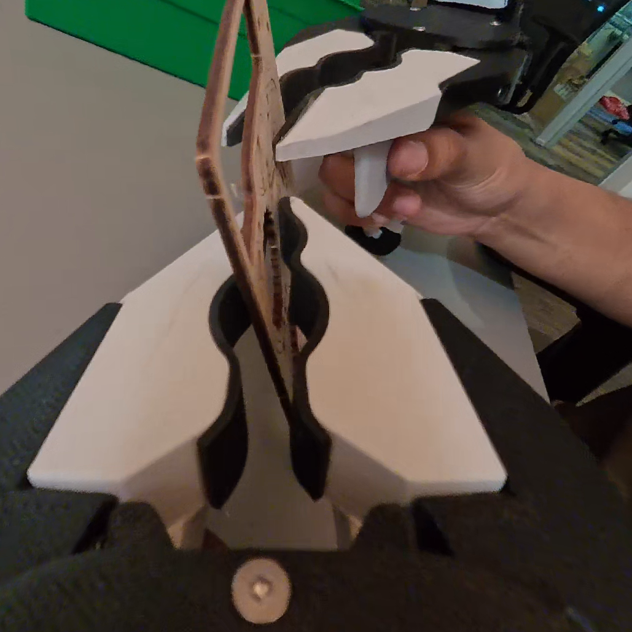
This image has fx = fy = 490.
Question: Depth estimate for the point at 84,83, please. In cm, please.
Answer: 28.2 cm

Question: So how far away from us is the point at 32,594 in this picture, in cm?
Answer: 5.1 cm

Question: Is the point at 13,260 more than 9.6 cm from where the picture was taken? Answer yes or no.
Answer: Yes

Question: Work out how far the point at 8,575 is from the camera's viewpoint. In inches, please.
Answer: 2.2 in

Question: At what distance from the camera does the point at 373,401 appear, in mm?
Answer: 79 mm

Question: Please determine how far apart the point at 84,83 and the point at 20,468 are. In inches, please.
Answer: 11.6 in

